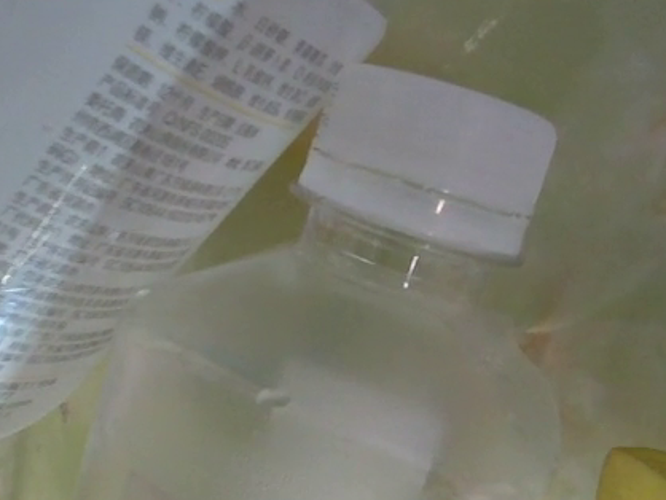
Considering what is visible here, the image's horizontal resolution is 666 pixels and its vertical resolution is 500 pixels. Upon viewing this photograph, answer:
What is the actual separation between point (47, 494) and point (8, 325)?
96mm

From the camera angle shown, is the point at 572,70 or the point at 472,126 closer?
the point at 472,126

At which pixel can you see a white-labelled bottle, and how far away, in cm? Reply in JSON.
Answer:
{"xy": [42, 101], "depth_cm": 6.4}

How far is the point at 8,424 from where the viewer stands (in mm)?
96

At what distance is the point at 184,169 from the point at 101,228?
0.013m

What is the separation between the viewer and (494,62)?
0.108m

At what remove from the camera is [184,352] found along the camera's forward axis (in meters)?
0.072

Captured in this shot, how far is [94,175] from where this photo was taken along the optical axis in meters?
0.070

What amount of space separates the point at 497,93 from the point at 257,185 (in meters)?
0.049

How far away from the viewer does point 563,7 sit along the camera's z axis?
0.104 metres

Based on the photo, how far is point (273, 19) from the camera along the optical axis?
0.219ft

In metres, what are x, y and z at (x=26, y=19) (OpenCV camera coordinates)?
(-0.032, -0.024, 0.061)

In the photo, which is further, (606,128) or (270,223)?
(270,223)

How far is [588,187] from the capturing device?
4.15 inches

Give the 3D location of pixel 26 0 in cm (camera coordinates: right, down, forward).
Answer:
(-3.1, -2.6, 6.1)

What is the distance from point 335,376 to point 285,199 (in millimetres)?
62

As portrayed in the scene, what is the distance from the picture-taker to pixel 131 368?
76 mm

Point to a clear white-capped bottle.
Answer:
[410, 389]

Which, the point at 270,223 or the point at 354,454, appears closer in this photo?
the point at 354,454
